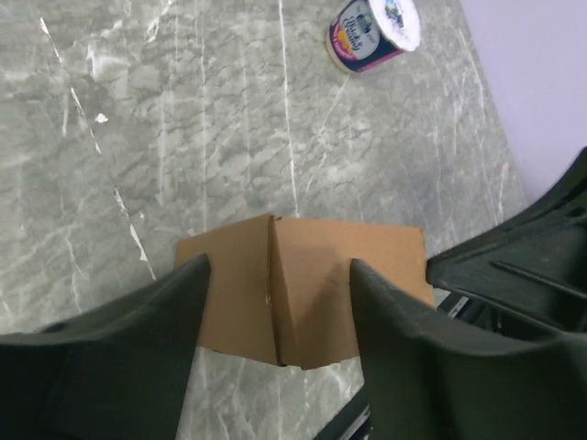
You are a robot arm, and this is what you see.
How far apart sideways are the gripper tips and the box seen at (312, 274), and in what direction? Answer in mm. 14 mm right
